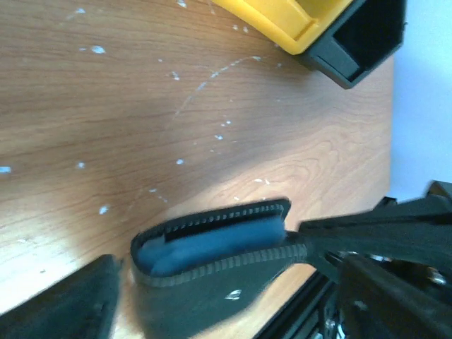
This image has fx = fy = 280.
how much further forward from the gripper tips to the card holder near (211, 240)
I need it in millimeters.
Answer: 21 millimeters
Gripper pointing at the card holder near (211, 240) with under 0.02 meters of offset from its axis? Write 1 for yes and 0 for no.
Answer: 1
